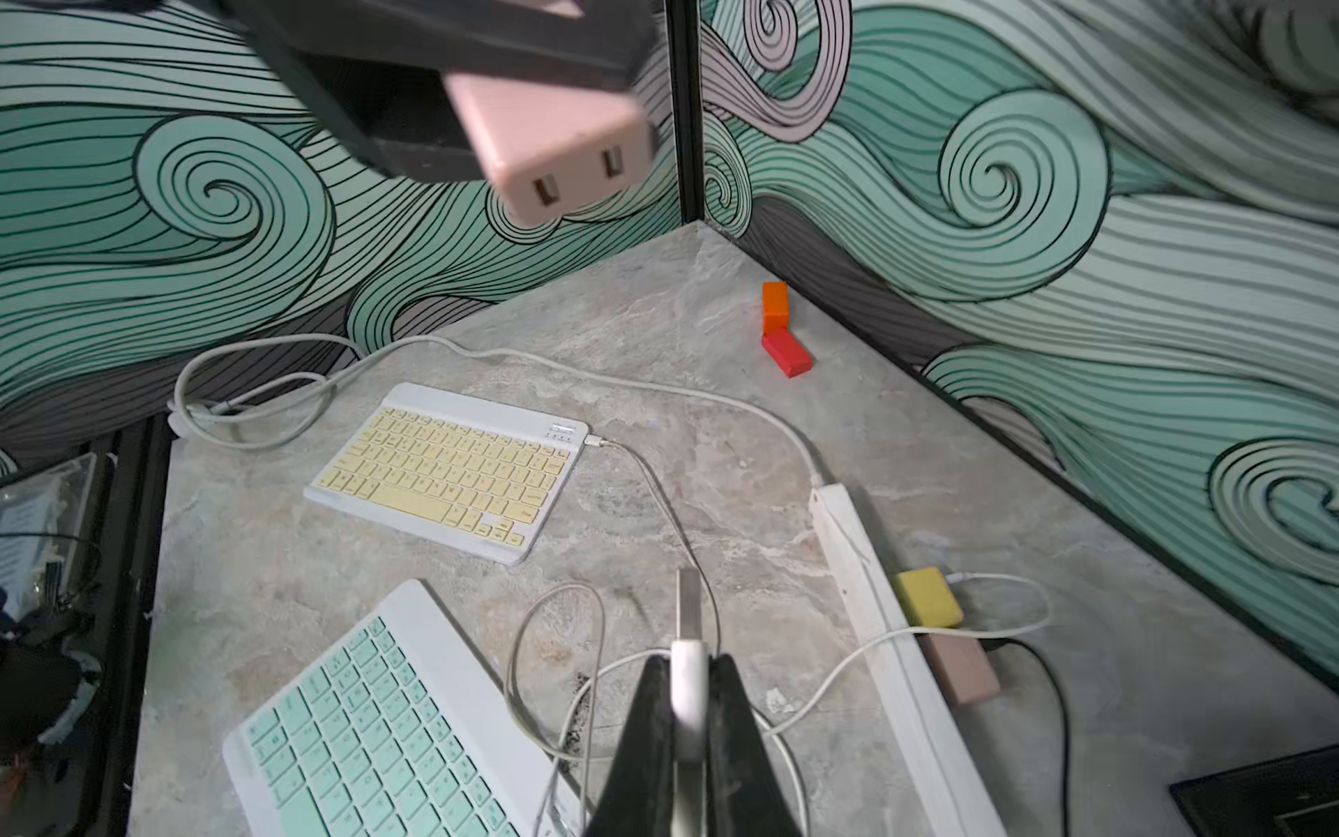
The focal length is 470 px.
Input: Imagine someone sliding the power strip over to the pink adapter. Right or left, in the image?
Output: left
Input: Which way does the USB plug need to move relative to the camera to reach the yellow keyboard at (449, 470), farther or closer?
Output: farther
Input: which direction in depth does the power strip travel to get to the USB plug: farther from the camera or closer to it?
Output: closer
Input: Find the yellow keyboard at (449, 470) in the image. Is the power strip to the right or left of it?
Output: right
